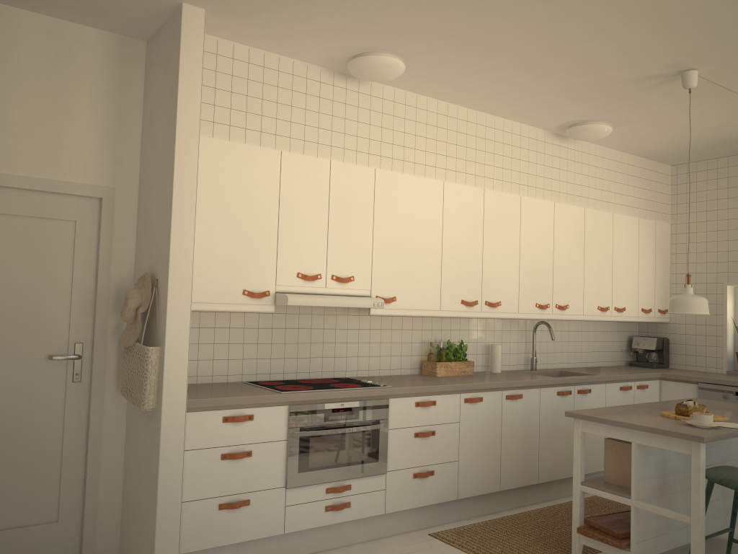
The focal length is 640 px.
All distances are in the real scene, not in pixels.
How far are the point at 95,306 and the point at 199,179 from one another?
2.96 feet

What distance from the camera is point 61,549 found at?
3384mm

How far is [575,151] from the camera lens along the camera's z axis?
540cm

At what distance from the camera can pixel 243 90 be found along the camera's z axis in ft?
12.0

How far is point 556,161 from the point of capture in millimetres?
5255

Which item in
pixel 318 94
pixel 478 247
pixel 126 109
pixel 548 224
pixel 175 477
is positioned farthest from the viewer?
pixel 548 224

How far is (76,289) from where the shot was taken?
3459mm

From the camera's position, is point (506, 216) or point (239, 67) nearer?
point (239, 67)

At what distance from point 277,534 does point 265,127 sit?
2.29 meters

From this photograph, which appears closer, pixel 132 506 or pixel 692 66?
pixel 132 506

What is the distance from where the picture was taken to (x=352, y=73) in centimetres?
388

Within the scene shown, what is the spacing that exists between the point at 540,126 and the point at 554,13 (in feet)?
6.52

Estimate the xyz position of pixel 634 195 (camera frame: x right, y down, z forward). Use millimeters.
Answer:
(2448, -704, 5891)

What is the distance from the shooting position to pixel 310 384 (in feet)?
12.8

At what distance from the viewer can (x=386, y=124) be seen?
4253 mm

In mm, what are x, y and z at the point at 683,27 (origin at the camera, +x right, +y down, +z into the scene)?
(1609, -1250, 3269)

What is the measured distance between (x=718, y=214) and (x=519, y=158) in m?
2.23

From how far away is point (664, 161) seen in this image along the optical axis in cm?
611

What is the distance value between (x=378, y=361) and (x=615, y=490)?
5.83 feet

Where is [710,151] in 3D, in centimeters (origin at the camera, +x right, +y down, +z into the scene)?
(304, -107, 569)

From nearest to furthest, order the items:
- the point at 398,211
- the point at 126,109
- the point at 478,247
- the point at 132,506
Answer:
the point at 132,506 → the point at 126,109 → the point at 398,211 → the point at 478,247

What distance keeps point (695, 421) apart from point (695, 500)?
0.41m
